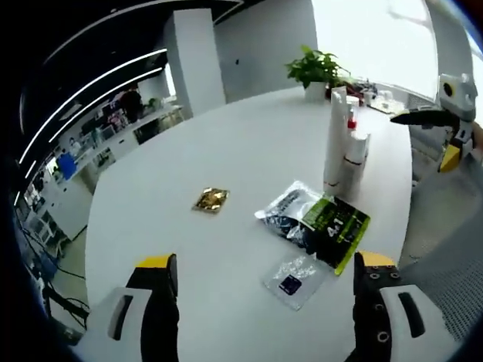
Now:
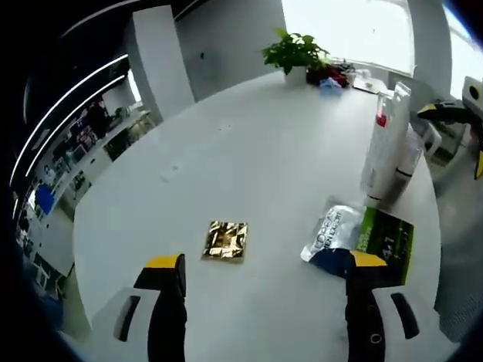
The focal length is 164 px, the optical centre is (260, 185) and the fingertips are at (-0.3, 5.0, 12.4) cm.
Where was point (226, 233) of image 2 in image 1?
[213, 194]
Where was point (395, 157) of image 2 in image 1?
[340, 145]
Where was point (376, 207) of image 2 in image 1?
[334, 194]
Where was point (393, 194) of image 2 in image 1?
[347, 182]
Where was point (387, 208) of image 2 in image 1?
[346, 196]
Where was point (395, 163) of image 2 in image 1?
[342, 151]
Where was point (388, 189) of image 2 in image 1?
[338, 176]
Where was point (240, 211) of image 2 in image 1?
[227, 183]
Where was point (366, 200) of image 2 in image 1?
[326, 187]
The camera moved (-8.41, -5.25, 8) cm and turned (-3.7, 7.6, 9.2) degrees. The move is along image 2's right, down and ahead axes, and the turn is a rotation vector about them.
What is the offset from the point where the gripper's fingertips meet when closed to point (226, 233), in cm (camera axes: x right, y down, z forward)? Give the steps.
Same point in image 1: (213, 194)
Lens distortion: small
With the camera's turn undone = (213, 194) rotated by (3.7, -7.6, -9.2) degrees = (190, 193)
Disparity in y = 193 - 233 = -40 px
Pixels from centre = 193 - 185 = 8 px
Depth = (focal length * move down - pixels from centre * move ahead) / disparity = (164 * (-5.25) - 8 * 8) / (-40) = (-861 - 64) / (-40) = -925 / (-40) = 23.1 cm
Right of the camera: about -5.1 cm
Down from the camera: about 7.0 cm
From the fingertips = (right, down, depth) - fingertips = (-5.1, 7.0, 23.1) - (-0.3, 5.0, 12.4) = (-4.8, 2.0, 10.7) cm
Between the fingers? no
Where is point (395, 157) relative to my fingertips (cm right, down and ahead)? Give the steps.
Same point in image 1: (340, 145)
Lens distortion: too large to triangulate
Depth by eye: about 13.5 cm
Right of the camera: about 15.0 cm
Down from the camera: about -3.2 cm
From the fingertips = (right, down, depth) - fingertips = (15.0, -3.2, 13.5) - (-0.3, 5.0, 12.4) = (15.3, -8.2, 1.1) cm
Between the fingers? no
